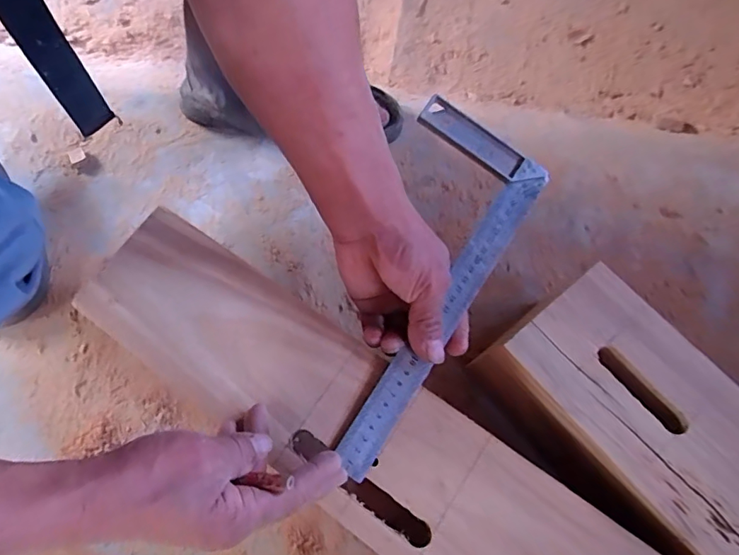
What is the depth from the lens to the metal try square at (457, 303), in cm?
38.7
